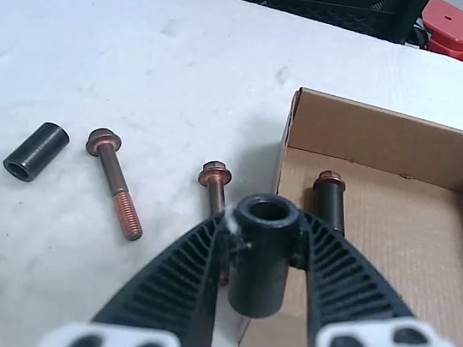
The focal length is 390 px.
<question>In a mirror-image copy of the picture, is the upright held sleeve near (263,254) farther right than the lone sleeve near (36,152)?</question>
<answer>No.</answer>
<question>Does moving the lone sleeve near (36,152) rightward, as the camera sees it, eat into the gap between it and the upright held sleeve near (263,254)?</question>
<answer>Yes.</answer>
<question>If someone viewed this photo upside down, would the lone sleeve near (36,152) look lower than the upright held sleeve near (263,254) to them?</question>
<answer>Yes.</answer>
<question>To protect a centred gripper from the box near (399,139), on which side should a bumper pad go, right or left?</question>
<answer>Right.</answer>
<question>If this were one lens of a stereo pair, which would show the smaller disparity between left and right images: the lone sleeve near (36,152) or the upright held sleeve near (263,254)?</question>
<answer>The lone sleeve.</answer>
